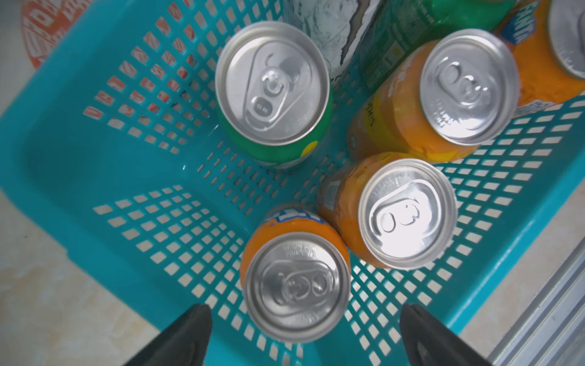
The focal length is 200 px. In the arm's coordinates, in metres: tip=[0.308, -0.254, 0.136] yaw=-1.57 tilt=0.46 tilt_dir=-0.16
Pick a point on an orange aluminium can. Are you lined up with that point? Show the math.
Orange aluminium can: pixel (298, 287)
Going straight down, the gripper lands at: (297, 299)
Offset right in the picture ≈ 0.000 m
Offset up in the picture ≈ 0.006 m
Picture right, in the arm's axes = (cos(yaw), sin(yaw)) = (cos(-1.57), sin(-1.57)) = (0.001, -1.000)
Picture up, in the arm's axes = (-sin(yaw), cos(yaw)) = (1.000, 0.001)
Move = offset right · picture right + offset up · picture up = 0.000 · (0.001, -1.000) + 0.006 · (1.000, 0.001) = (0.006, 0.000) m
Target = tip + move = (0.308, -0.254) + (0.006, 0.000) = (0.314, -0.254) m
Length of the move = √(0.006² + 0.000²) = 0.006 m
Lined up (within 0.02 m)? 0.006 < 0.02, so yes
